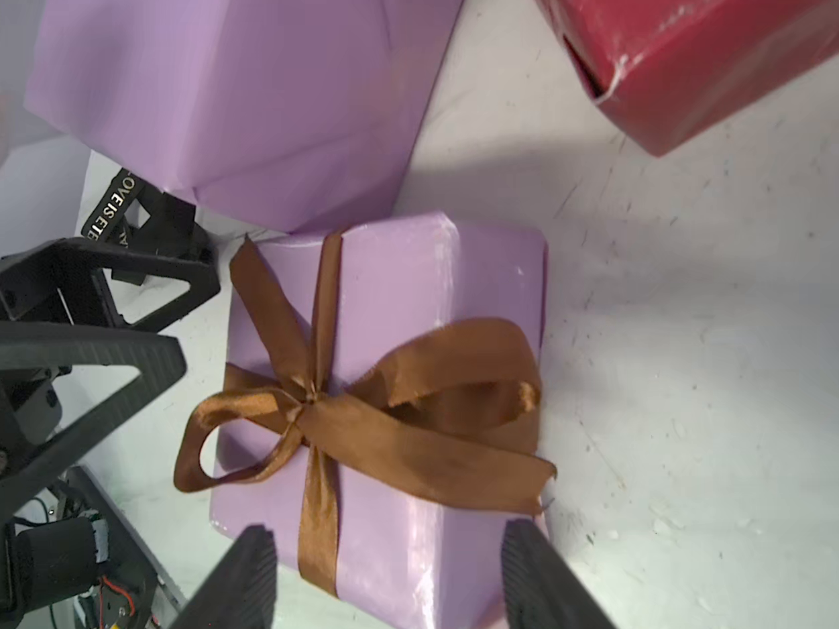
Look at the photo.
(1) With 9 cm more along my pointing direction, would I still be short of the brown ribbon at (x=433, y=423)? Return a boolean.
Solution: false
(2) For alignment with the small lilac gift box at (x=245, y=29), how should the TCP move across and up or down in its own frame? I need it in centimeters.
Solution: left by 5.1, then up by 9.4
(3) gripper pushed 5 cm where it points... still short of the small lilac gift box at (x=245, y=29)? Return a boolean.
Solution: true
(4) How far to the side of the end effector does the brown ribbon at (x=433, y=423) lie? I need it in centimeters.
Solution: right by 1.6
